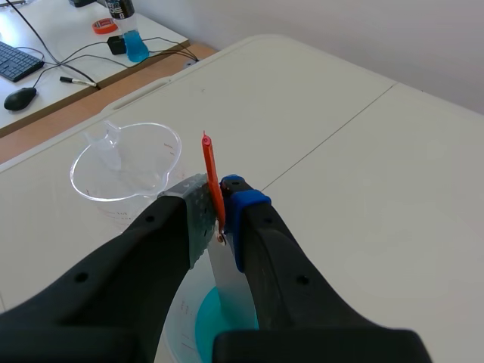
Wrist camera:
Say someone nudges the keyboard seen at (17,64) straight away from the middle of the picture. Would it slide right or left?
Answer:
left
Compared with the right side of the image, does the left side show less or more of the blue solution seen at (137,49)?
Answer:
more
